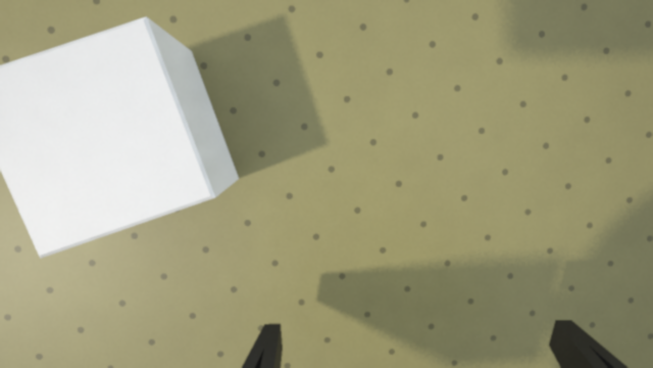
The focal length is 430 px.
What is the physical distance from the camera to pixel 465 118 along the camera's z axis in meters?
0.116

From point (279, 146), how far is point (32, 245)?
0.069 metres

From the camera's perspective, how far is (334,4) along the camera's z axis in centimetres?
11.0

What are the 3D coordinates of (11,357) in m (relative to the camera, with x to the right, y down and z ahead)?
(-0.084, 0.046, 0.115)

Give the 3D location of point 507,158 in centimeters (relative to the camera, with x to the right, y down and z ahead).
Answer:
(5.0, -0.7, 11.8)

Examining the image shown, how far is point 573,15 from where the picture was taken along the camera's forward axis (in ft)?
0.376

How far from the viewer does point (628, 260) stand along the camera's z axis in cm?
12.4

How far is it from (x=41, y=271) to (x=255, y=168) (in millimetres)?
62

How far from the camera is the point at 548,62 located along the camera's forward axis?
116 millimetres

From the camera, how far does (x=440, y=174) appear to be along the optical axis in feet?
0.384

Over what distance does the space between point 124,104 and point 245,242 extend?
5.1cm

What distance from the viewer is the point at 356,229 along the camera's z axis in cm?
11.7

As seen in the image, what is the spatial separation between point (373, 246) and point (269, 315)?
0.034 meters

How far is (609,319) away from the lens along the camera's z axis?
4.95 inches

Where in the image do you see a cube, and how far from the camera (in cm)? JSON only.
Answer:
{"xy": [108, 135], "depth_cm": 7.7}
